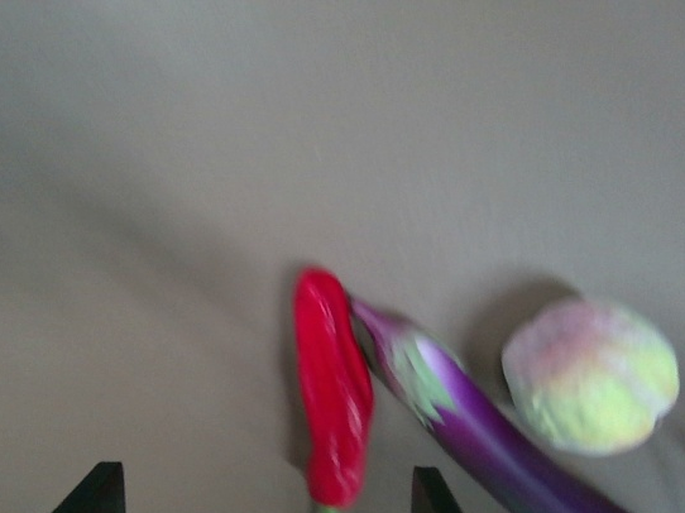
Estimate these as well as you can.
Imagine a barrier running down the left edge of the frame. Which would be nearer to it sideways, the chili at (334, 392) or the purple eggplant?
The chili
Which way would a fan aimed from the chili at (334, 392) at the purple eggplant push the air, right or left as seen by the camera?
Right
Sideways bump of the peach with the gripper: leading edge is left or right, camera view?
Right
